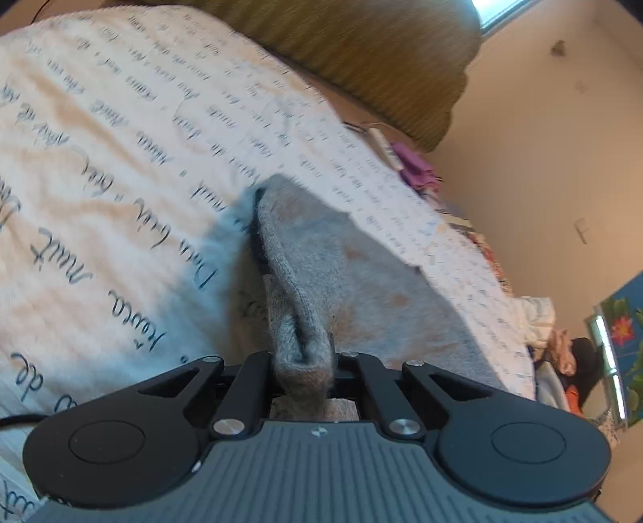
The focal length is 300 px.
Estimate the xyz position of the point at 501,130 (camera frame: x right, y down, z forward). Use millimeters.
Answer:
(1327, -1013, 1689)

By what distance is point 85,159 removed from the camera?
0.161m

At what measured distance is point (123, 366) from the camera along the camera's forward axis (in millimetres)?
131

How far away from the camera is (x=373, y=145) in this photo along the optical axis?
2.924 feet

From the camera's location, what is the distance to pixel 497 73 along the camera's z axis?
1.585 meters

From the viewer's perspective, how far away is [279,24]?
0.685 meters

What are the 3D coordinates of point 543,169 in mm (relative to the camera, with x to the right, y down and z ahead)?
(1577, -711, 1559)

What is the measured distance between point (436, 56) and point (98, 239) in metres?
1.519

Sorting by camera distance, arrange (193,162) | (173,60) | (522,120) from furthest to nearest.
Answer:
(522,120)
(173,60)
(193,162)

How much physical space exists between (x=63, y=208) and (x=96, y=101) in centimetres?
12.9

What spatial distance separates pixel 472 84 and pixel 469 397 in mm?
2469

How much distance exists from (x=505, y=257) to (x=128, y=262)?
7.117 ft

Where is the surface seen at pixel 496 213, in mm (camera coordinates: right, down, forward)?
(1252, -404, 1800)

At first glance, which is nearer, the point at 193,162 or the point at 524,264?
the point at 193,162

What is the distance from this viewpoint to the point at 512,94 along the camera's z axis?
5.146 ft

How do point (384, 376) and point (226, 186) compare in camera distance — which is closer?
point (384, 376)

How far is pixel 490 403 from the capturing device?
64 mm

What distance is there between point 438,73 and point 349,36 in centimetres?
65.0

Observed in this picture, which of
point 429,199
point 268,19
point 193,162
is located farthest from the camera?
point 429,199

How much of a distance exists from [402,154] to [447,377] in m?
1.038

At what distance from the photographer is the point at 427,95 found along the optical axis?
134.7 cm

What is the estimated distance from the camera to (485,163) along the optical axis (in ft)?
5.900

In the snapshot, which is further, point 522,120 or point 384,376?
point 522,120
